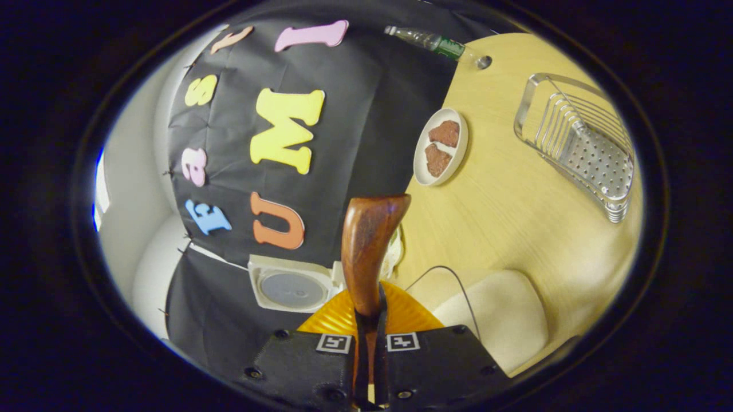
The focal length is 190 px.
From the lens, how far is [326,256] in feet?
2.770

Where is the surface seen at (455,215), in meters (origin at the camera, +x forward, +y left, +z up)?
(0.322, -0.166, -0.013)

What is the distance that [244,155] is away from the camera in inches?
24.28

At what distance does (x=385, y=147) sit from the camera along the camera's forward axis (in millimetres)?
578

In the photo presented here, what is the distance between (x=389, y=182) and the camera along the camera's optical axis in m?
0.648

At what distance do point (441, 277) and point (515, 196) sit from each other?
21.1 cm

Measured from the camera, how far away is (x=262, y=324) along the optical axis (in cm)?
69.3

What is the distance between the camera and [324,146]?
594mm

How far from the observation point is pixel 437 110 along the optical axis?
49.3 centimetres

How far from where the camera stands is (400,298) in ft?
0.351

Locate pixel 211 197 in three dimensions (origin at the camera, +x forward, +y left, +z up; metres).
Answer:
(0.702, 0.822, 0.073)

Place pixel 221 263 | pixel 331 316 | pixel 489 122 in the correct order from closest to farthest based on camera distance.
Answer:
1. pixel 331 316
2. pixel 489 122
3. pixel 221 263

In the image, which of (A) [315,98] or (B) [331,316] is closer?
(B) [331,316]

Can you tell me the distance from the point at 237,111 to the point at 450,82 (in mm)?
817

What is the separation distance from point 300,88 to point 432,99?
44.2cm

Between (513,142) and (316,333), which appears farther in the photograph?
(513,142)

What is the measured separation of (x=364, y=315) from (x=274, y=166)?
720 mm

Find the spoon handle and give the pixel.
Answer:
(366, 246)
